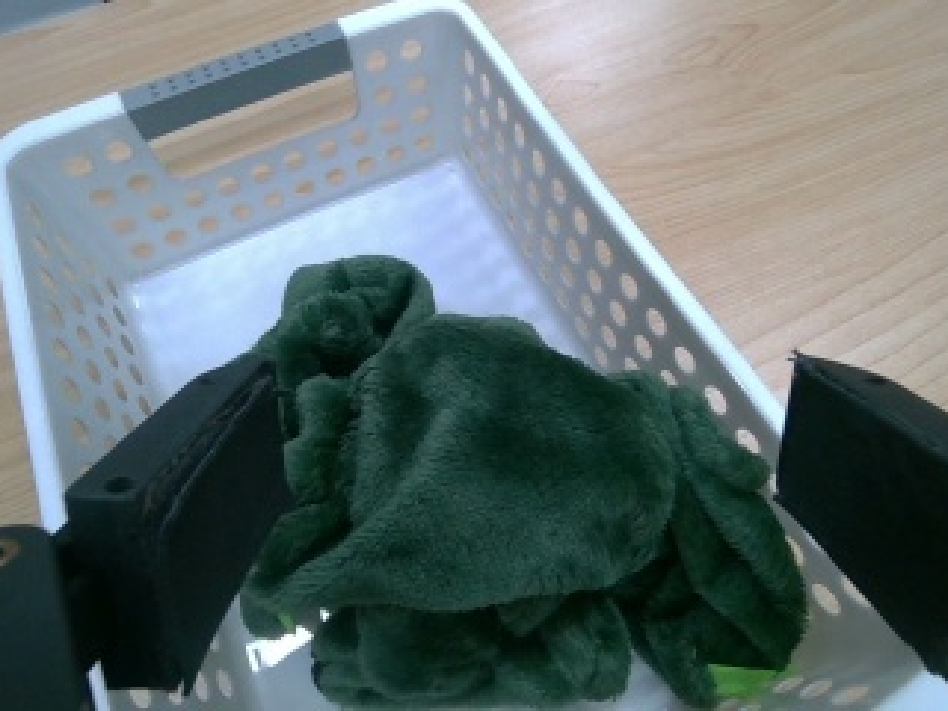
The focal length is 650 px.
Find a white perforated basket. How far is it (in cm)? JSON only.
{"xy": [149, 256], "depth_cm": 26.2}
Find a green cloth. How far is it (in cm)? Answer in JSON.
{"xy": [528, 531], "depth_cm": 13.3}
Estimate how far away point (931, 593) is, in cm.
7.1
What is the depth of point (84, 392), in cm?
18.8
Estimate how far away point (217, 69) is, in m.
0.222
